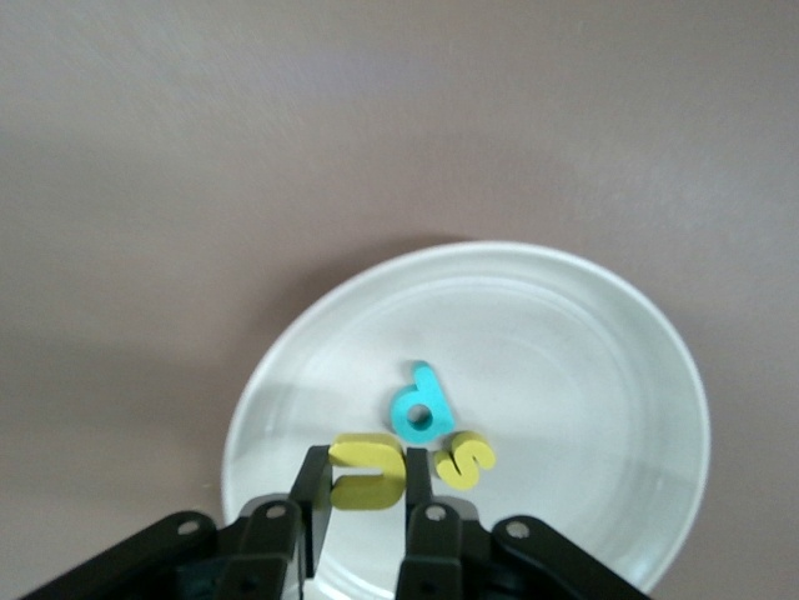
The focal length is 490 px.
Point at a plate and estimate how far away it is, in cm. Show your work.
Location: (553, 356)
Edges: (259, 363), (709, 438)
Apparent span = √((709 − 259)² + (438 − 363)²) = 456 px
Actual span ≈ 18.3 cm
Distance from the camera = focal length × actual span ÷ apparent span = 490 × 18.3 ÷ 456 = 19.7 cm
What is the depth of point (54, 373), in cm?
19.1
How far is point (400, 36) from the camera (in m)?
0.177
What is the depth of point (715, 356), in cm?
22.0
